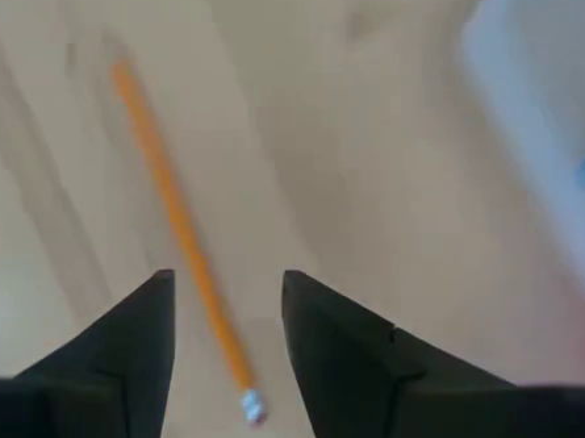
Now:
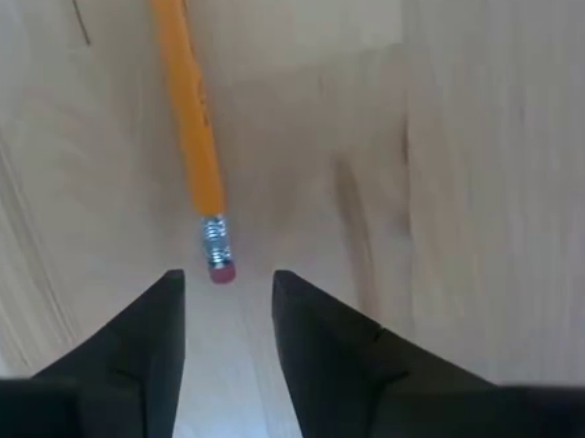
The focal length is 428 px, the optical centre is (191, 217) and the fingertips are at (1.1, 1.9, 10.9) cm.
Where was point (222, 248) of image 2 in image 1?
[258, 408]
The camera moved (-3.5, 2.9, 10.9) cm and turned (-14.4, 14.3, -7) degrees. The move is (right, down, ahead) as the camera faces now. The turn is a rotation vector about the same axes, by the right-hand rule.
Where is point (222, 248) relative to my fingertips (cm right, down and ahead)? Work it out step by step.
Same point in image 1: (258, 408)
Lens distortion: small
Without the rotation = (258, 408) rotated by (14.4, -14.3, 7) degrees = (134, 289)
Shift in x = 134 - 222 = -88 px
Pixels from centre = 134 - 191 = -57 px
Depth = (focal length * move right - pixels from centre * move ahead) / shift = (428 * (-3.5) - (-57) * 10.9) / (-88) = (-1498 - (-621.3)) / (-88) = -876.7 / (-88) = 10.0 cm
Right of the camera = (x - centre x) * depth / focal length = (222 - 191) * 10.0 / 428 = 0.7 cm
Down from the camera = (y - centre y) * depth / focal length = (248 - 217) * 10.0 / 428 = 0.7 cm
From the fingertips = (right, down, depth) - fingertips = (0.7, 0.7, 10.0) - (1.1, 1.9, 10.9) = (-0.4, -1.2, -0.9) cm
Between the fingers? maybe
